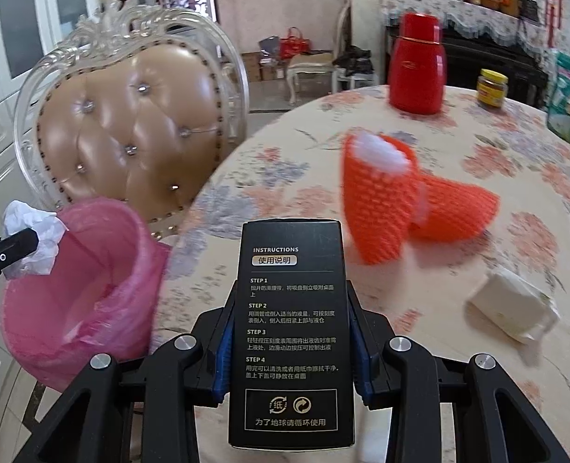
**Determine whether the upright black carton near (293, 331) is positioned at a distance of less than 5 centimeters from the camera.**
no

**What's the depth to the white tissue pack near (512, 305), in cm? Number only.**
18.8

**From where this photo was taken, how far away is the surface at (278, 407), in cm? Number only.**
7.6

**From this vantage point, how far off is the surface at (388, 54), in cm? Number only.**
192.4

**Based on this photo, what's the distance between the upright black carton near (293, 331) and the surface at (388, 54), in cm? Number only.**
250.0

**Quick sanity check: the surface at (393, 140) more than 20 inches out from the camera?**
no

